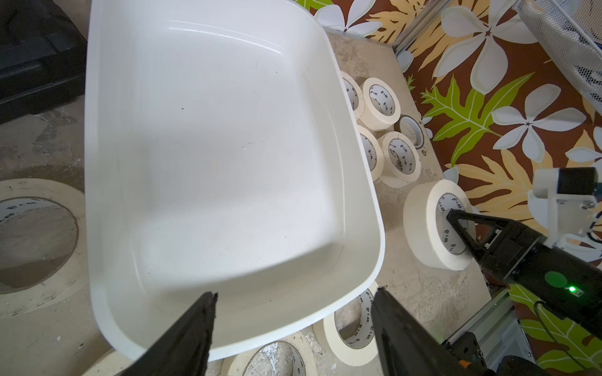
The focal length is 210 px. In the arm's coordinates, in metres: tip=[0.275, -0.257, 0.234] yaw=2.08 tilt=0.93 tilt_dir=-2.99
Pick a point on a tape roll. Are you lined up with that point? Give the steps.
Tape roll: pixel (61, 197)
Going straight down, the gripper lands at: (228, 285)
Error right in the image ≈ -0.175 m
Error up in the image ≈ 0.078 m
Image right, in the arm's axes = (cos(yaw), sin(yaw)) = (cos(2.08), sin(2.08)) = (-0.487, 0.873)
Image up, in the arm's axes = (-sin(yaw), cos(yaw)) = (-0.873, -0.487)
Move = error right · image right + error up · image up = -0.175 · (-0.487, 0.873) + 0.078 · (-0.873, -0.487) = (0.017, -0.191) m
Goal = tip + move = (0.275, -0.257) + (0.017, -0.191) = (0.292, -0.448) m
Distance to move = √(0.017² + (-0.191)²) = 0.192 m
Lined up (within 0.02 m)? 0.192 ≥ 0.02, so no
